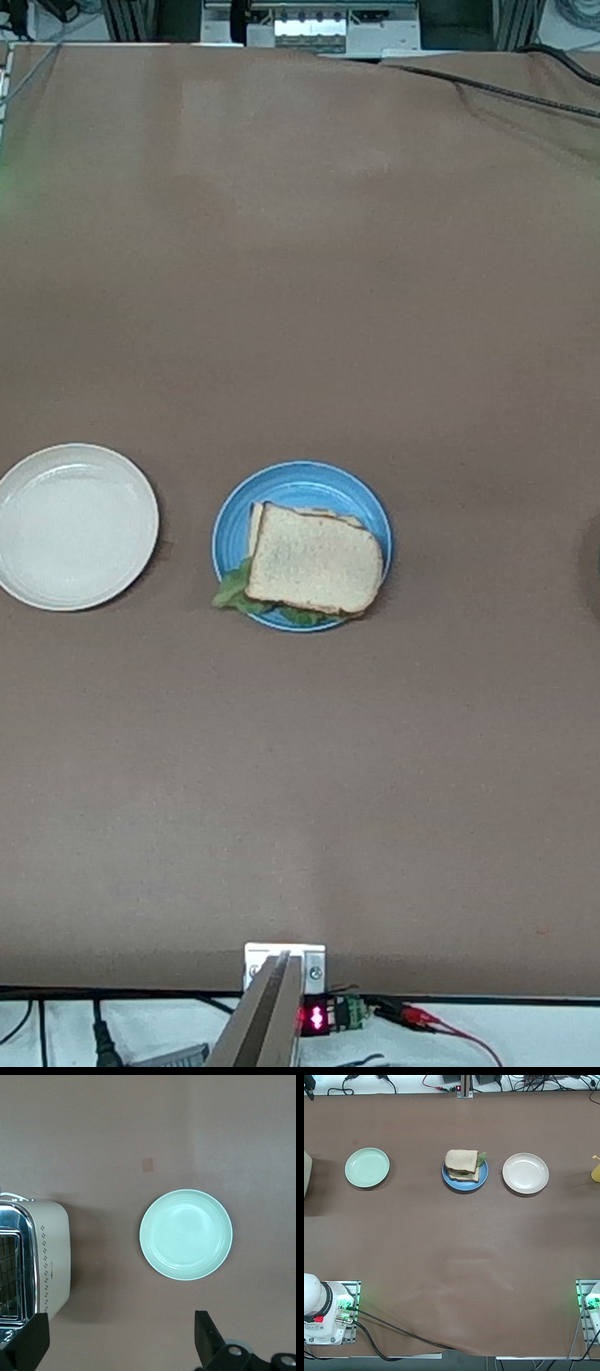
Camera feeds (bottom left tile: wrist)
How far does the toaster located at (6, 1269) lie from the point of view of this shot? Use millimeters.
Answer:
401 millimeters
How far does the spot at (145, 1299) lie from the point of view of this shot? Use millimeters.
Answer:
574 millimeters
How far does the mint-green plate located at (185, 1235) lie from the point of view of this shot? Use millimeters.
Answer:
551 millimeters
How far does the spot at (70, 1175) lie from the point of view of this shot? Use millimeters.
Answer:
550 millimeters
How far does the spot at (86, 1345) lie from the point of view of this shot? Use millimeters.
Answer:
588 millimeters
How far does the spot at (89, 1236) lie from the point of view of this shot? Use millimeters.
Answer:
562 millimeters
